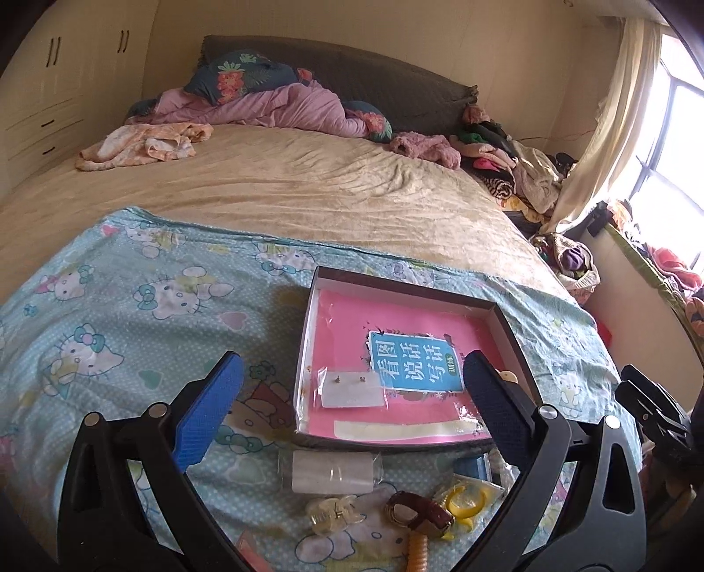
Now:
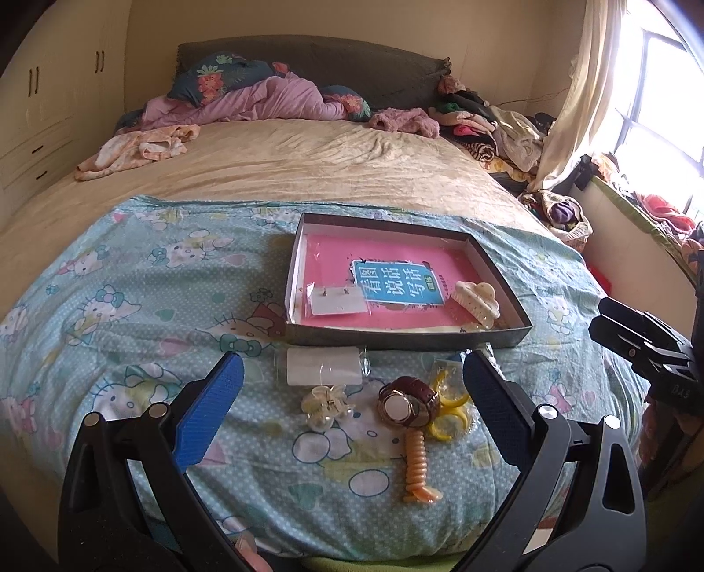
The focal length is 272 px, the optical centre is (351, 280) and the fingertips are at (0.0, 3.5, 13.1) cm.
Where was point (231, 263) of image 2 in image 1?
[228, 325]
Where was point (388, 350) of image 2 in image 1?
[403, 454]
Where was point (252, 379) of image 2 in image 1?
[252, 480]
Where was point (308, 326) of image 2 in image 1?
[319, 436]
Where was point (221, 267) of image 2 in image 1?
[217, 329]
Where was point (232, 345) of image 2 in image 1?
[229, 439]
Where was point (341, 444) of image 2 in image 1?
[345, 546]
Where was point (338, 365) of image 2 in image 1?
[349, 473]
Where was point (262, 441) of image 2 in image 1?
[262, 541]
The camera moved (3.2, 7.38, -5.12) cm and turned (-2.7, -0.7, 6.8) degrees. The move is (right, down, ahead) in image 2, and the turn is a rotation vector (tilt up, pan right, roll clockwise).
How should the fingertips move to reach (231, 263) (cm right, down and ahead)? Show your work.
Same point in image 1: (228, 325)
Lens distortion: too large to triangulate
Depth ≈ 32.9 cm
Right of the camera ≈ -15.6 cm
Down from the camera ≈ -2.3 cm
From the fingertips = (right, down, depth) − fingertips = (-15.6, -2.3, 32.9) − (0.0, 3.5, 13.1) = (-15.6, -5.8, 19.8) cm
Is that point where the fingertips would close? no
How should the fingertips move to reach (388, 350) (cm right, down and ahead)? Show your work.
Same point in image 1: (403, 454)
Lens distortion: too large to triangulate
Depth ≈ 27.3 cm
Right of the camera ≈ 3.9 cm
Down from the camera ≈ 7.3 cm
From the fingertips = (right, down, depth) − fingertips = (3.9, 7.3, 27.3) − (0.0, 3.5, 13.1) = (3.9, 3.8, 14.2) cm
Is that point where the fingertips would close? no
